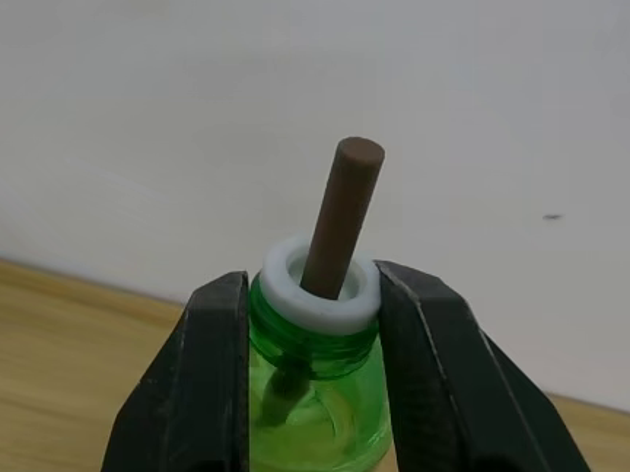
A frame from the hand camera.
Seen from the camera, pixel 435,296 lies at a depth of 3 in.
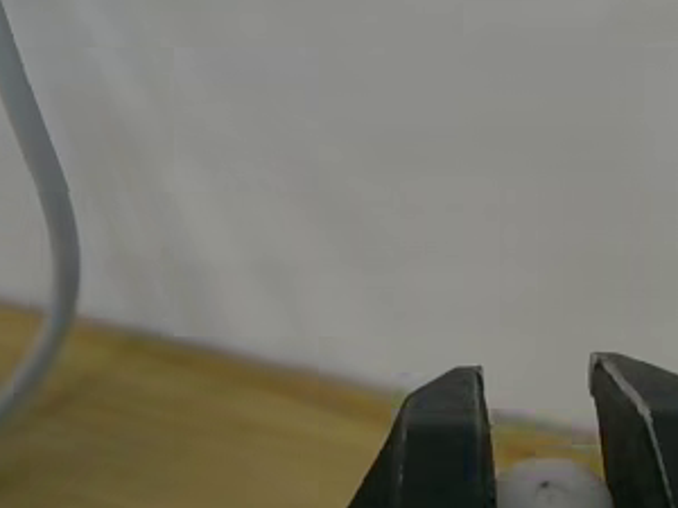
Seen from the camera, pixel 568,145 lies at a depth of 9 in.
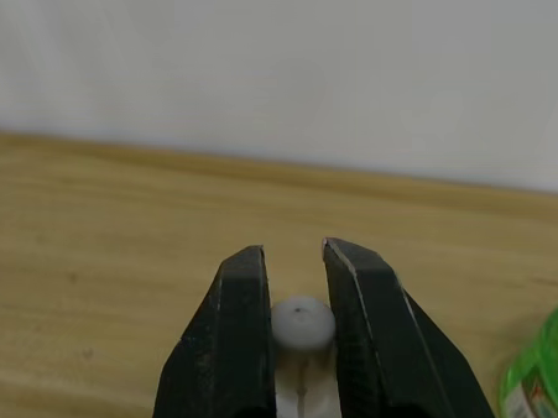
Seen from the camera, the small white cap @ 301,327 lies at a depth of 3 in.
